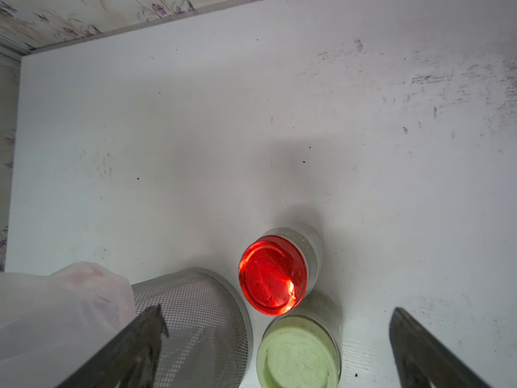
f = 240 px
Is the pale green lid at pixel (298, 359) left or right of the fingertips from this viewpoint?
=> right
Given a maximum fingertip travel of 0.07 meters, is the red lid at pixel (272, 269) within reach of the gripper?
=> nope
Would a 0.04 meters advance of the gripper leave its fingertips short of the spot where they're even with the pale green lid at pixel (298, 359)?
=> yep
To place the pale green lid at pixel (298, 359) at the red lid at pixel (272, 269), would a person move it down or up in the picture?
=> up
